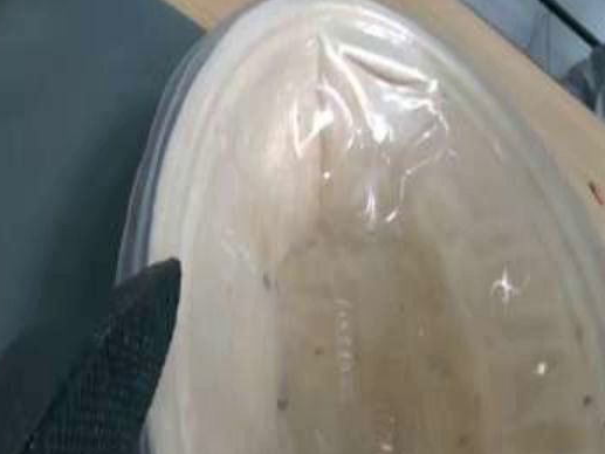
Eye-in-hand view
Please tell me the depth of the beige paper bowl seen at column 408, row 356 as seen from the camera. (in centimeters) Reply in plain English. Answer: The beige paper bowl seen at column 408, row 356 appears at a camera distance of 19.7cm.
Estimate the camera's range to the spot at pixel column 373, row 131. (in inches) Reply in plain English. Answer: The z-distance from the camera to the spot at pixel column 373, row 131 is 8.4in.
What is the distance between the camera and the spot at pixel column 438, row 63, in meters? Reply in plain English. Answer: The camera sees the spot at pixel column 438, row 63 at a depth of 0.218m.
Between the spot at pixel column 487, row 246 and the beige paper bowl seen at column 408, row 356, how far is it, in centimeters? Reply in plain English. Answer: The beige paper bowl seen at column 408, row 356 and the spot at pixel column 487, row 246 are 4.5cm apart.
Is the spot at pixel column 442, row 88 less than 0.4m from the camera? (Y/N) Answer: Y.
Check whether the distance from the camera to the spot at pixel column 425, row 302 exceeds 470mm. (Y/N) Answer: N.
